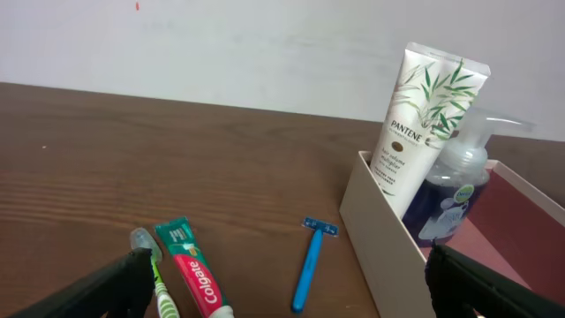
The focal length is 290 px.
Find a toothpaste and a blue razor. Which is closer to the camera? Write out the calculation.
Toothpaste: at (175, 234), depth ≈ 28.5 cm
Blue razor: at (320, 226), depth ≈ 33.5 cm
Depths: 28.5 < 33.5
Closer to the camera: toothpaste
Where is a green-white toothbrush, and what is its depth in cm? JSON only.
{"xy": [142, 239], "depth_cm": 26.1}
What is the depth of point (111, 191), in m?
0.340
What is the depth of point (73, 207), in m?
0.311
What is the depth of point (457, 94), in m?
0.222
